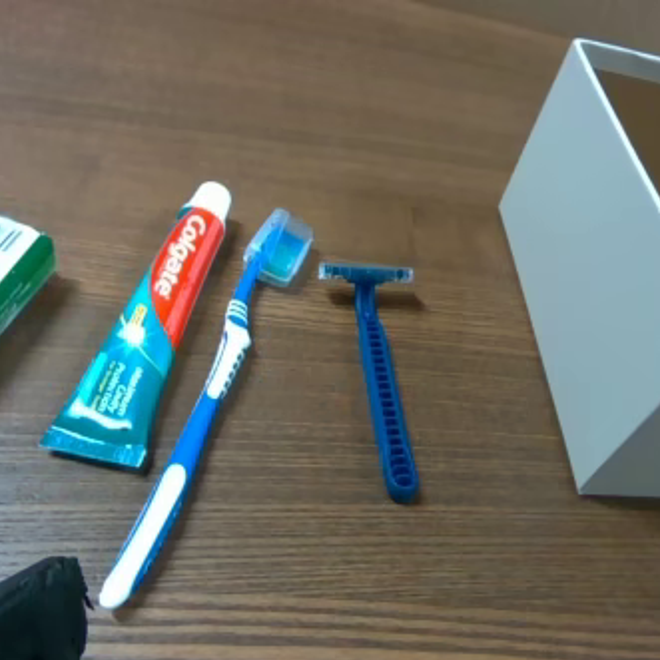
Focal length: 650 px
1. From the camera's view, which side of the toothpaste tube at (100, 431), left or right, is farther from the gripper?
left
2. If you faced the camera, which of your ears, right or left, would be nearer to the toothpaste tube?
right
